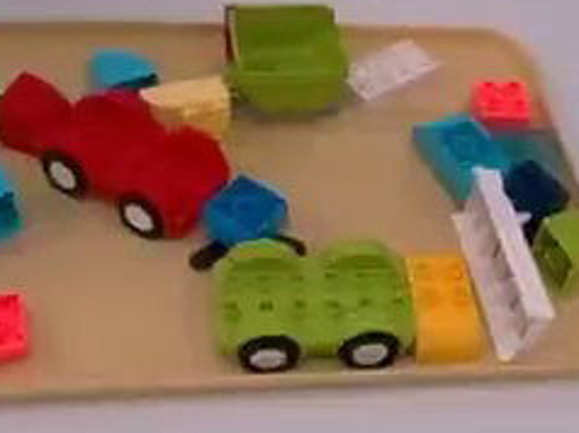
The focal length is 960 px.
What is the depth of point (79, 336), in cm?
45.4
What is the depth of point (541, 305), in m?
0.454
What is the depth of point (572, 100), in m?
0.634
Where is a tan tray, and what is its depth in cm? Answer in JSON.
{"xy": [117, 305], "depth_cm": 46.9}
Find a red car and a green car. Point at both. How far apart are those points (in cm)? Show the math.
Red car: at (105, 147), depth ≈ 49.8 cm
Green car: at (339, 305), depth ≈ 45.7 cm
Gap in the image plane ≈ 14.4 cm
Depth gap = 49.8 - 45.7 = 4.1 cm
Distance = √(gap in the image plane² + depth gap²) = √(14.4² + 4.1²) = 15.0 cm
